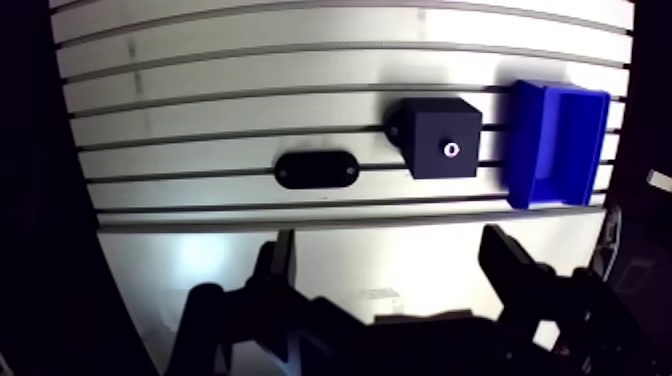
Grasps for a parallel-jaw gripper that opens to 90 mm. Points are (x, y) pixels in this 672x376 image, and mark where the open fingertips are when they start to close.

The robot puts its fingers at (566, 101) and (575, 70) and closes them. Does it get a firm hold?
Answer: Yes

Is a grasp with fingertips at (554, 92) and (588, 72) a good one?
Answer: No

